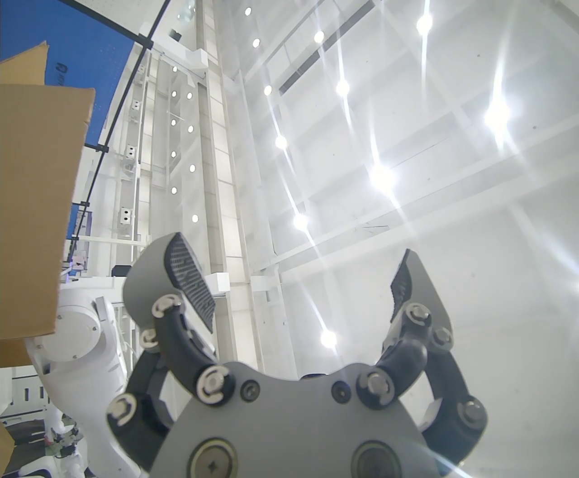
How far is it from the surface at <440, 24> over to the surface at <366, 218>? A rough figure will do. 362 cm
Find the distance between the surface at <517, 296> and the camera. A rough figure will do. 294 cm
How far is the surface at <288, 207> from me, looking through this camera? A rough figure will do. 509 cm
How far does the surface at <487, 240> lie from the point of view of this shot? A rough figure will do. 317 cm
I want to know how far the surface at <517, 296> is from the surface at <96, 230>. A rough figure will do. 879 cm
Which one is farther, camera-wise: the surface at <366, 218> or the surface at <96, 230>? the surface at <96, 230>
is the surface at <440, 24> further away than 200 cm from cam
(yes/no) yes
